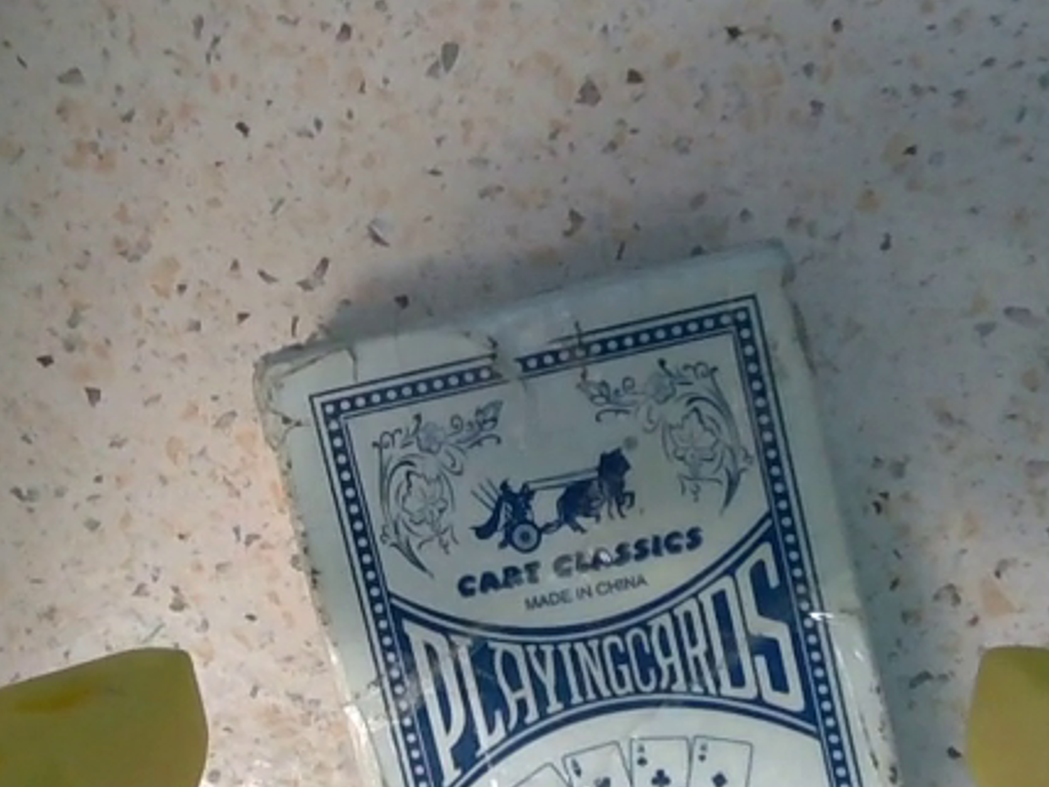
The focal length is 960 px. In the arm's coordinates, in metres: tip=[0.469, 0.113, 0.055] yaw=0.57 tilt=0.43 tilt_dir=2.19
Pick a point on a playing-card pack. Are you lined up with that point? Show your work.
Playing-card pack: pixel (569, 511)
Spot straight below the gripper: (587, 618)
Gap right in the picture ≈ -0.002 m
Gap up in the picture ≈ 0.013 m
Picture right, in the arm's axes = (cos(yaw), sin(yaw)) = (cos(0.57), sin(0.57)) = (0.842, 0.540)
Picture up, in the arm's axes = (-sin(yaw), cos(yaw)) = (-0.540, 0.842)
Move = gap right × picture right + gap up × picture up = -0.002 × (0.842, 0.540) + 0.013 × (-0.540, 0.842) = (-0.009, 0.010) m
New position = tip + move = (0.469, 0.113) + (-0.009, 0.010) = (0.460, 0.123) m
Length of the move = √((-0.009)² + 0.010²) = 0.013 m
Lined up (within 0.02 m)? 0.013 < 0.02, so yes
